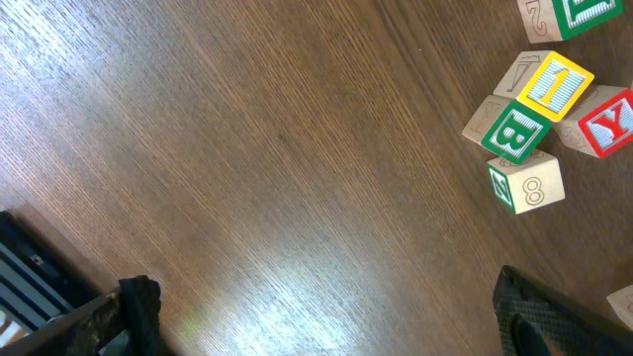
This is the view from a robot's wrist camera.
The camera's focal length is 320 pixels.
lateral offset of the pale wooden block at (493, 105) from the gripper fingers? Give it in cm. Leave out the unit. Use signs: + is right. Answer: 11.0
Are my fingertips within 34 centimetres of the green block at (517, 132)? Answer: Yes
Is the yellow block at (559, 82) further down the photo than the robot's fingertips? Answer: No
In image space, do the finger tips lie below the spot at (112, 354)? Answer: No
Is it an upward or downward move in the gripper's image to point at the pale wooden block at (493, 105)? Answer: up
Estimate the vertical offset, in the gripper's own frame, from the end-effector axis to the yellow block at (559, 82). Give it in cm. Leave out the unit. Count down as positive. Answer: -4.3
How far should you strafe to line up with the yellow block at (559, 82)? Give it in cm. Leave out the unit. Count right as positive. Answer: 13.6
